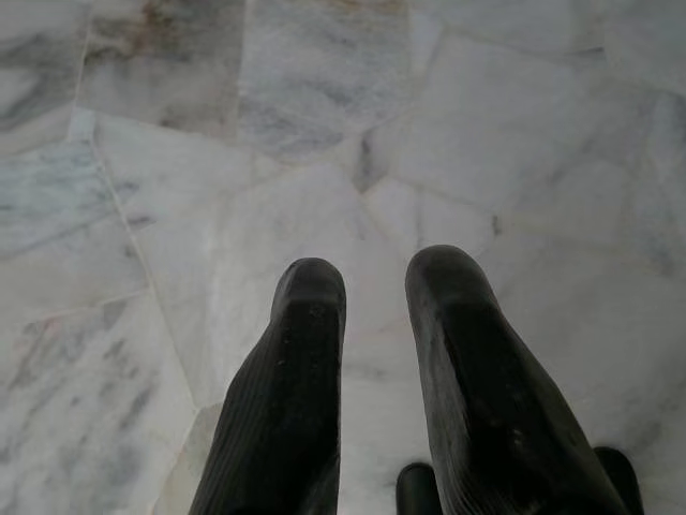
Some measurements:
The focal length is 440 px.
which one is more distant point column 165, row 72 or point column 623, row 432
Point column 165, row 72
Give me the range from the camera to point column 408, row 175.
73.3 cm
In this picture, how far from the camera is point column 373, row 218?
71.6 cm
